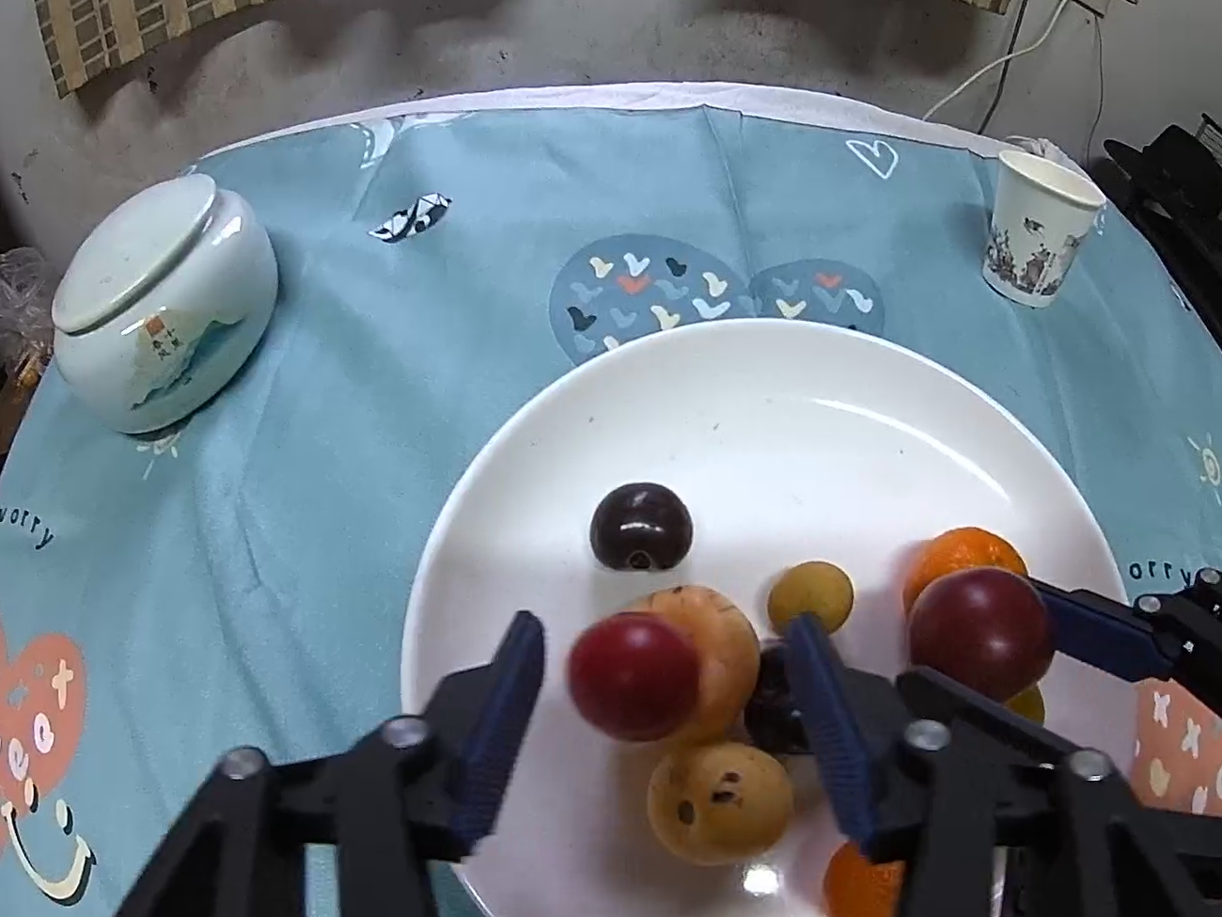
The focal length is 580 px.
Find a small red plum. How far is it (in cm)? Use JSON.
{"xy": [634, 675], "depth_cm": 12.8}
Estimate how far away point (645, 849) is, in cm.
14.6
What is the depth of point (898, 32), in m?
0.682
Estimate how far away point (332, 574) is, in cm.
18.4
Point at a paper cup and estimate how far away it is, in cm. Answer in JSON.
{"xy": [1038, 227], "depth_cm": 25.5}
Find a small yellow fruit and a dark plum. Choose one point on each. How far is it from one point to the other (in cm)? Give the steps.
Small yellow fruit: at (810, 595), depth ≈ 17.1 cm
Dark plum: at (641, 528), depth ≈ 17.7 cm
Offset across the image ≈ 5.6 cm
Depth offset = 17.7 - 17.1 = 0.6 cm
Total distance = √(offset across the image² + depth offset²) = √(5.6² + 0.6²) = 5.6 cm
